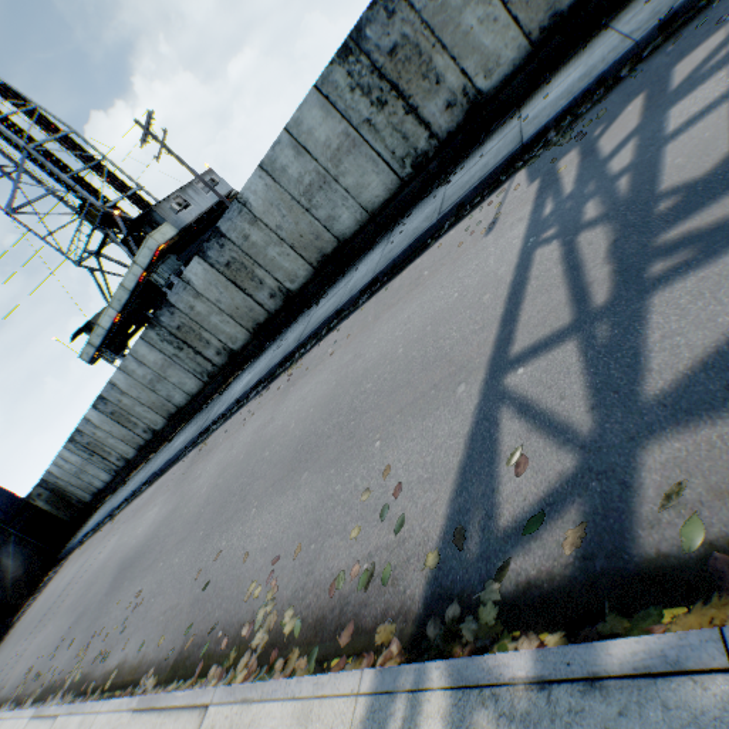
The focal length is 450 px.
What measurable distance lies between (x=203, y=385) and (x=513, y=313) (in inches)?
616

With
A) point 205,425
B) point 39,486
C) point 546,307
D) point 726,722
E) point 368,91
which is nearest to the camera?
point 726,722

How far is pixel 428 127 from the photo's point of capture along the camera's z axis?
10357 mm

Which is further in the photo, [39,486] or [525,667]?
[39,486]

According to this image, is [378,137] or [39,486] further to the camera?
[39,486]

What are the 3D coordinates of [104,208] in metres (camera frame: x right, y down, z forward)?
(-15.69, -9.39, 28.41)

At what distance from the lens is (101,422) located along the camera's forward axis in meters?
21.3

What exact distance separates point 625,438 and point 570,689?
1.33 meters

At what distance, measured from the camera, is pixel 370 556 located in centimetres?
359

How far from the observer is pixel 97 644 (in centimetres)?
819

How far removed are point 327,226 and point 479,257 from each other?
23.7 ft

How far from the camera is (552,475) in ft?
8.87

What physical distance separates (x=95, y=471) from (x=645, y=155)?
27.4 meters

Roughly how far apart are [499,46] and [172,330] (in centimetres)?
1296

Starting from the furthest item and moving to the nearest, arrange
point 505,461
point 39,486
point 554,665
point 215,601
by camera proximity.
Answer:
point 39,486
point 215,601
point 505,461
point 554,665

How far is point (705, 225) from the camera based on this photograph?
3.11 m

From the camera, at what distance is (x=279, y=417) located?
8827mm

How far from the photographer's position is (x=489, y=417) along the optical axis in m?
3.58

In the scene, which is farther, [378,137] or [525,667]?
[378,137]

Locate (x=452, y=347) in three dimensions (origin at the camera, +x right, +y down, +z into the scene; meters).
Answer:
(0.97, -0.18, 4.94)

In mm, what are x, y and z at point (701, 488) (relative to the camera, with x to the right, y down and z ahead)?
(1528, 563, 1991)

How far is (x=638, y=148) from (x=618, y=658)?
484cm

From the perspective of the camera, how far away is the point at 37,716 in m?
7.30
